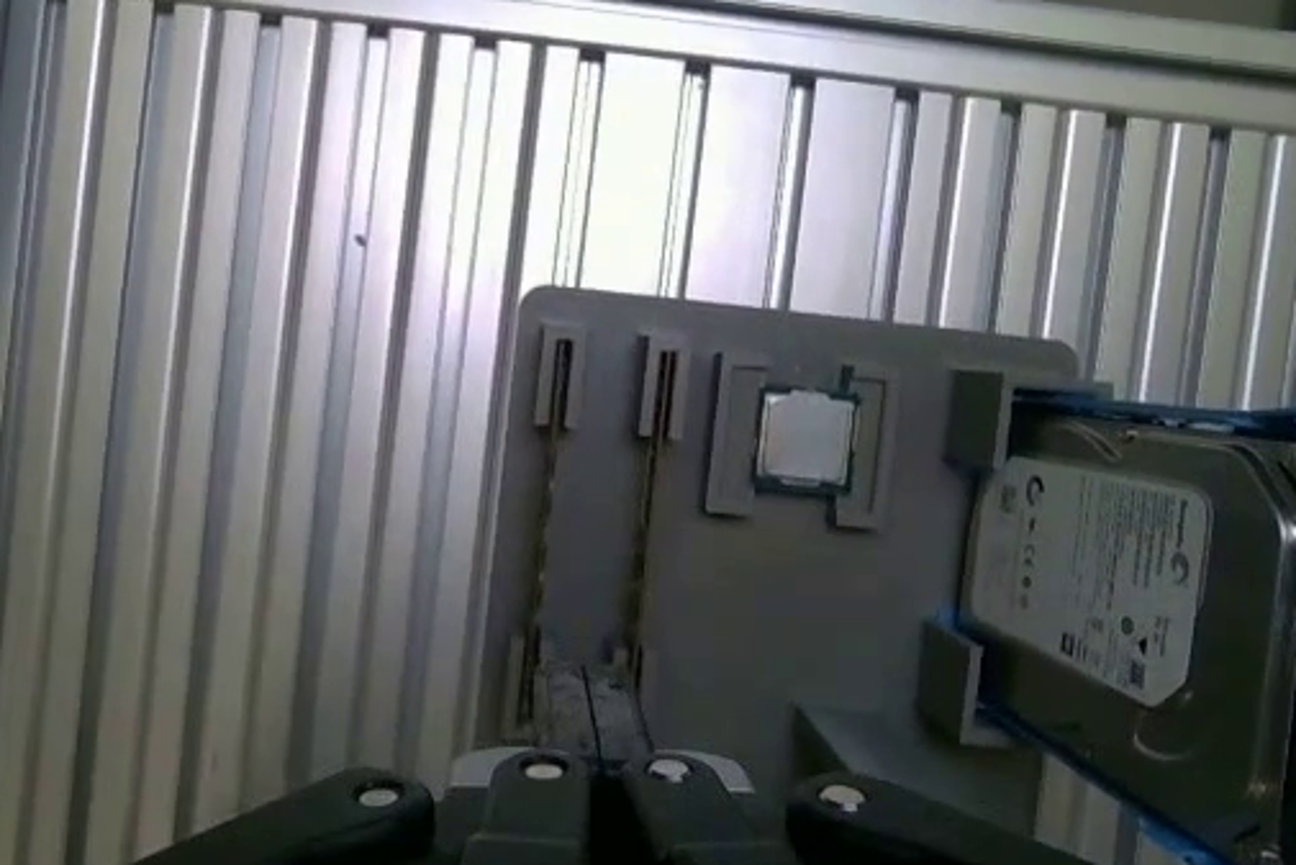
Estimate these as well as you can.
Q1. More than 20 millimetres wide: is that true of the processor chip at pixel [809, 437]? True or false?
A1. True

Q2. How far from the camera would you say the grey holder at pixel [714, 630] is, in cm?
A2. The depth is 37.2 centimetres.

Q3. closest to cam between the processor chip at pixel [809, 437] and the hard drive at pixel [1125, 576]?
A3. Pretty sure it's the hard drive.

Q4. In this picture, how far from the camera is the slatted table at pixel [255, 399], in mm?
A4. The depth is 375 millimetres.

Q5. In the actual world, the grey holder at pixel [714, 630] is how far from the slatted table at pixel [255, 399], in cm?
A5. roughly 18.9 centimetres

